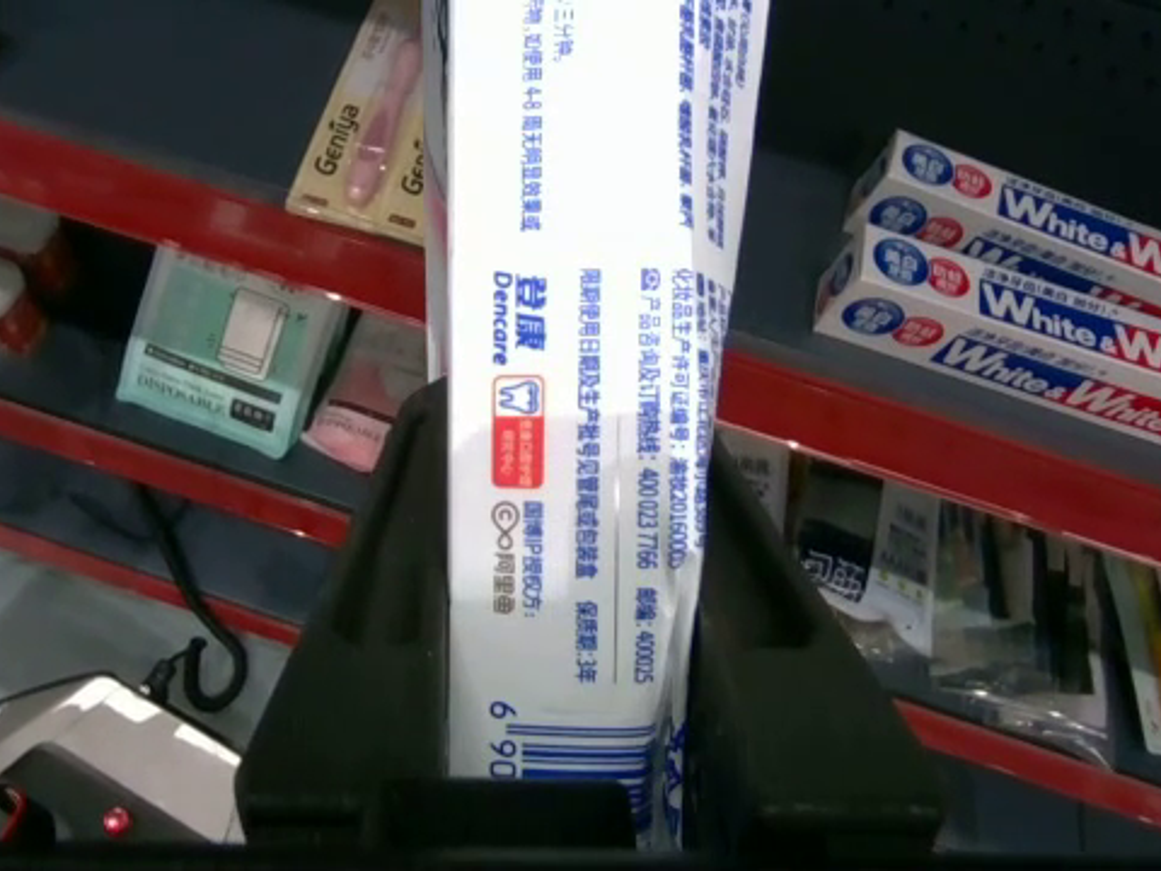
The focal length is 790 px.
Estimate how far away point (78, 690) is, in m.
0.948
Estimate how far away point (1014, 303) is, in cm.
35.1
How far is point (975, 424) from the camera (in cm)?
36.6
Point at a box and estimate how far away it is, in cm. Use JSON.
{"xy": [908, 301], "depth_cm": 35.1}
